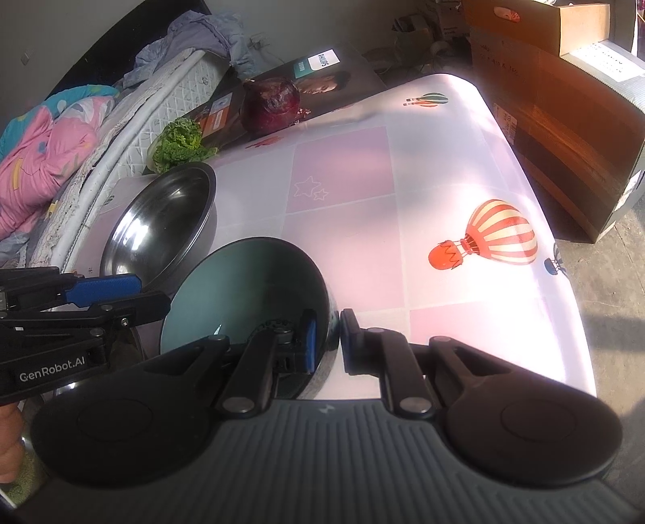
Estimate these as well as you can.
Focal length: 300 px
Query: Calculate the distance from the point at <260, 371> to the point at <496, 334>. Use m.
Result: 0.147 m.
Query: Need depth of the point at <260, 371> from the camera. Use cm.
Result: 7.0 cm.
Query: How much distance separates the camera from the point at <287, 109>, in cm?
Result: 41.0 cm.
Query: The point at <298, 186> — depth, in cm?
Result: 28.7 cm.
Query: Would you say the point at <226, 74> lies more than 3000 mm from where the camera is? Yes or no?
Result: No.
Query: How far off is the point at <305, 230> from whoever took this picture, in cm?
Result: 25.2 cm.
